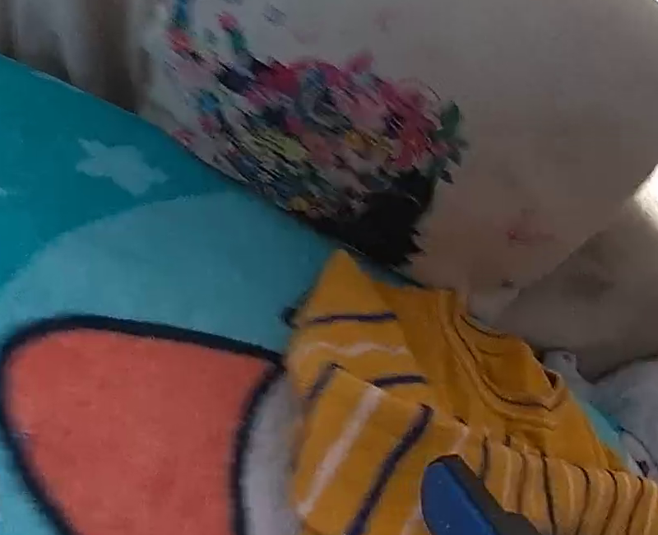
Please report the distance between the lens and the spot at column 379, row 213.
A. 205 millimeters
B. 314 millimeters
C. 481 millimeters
B. 314 millimeters
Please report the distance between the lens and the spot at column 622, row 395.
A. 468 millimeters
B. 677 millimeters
A. 468 millimeters
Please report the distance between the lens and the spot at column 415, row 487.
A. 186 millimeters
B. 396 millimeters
A. 186 millimeters
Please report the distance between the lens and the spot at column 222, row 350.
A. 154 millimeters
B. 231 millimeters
B. 231 millimeters
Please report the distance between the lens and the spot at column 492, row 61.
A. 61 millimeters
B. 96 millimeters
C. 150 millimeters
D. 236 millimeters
D. 236 millimeters
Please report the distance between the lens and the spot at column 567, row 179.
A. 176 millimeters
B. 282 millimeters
B. 282 millimeters
